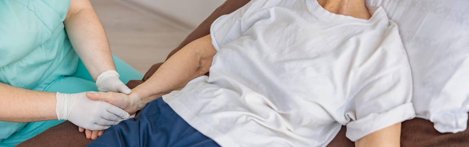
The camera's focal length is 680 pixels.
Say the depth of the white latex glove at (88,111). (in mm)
approximately 1692 millimeters
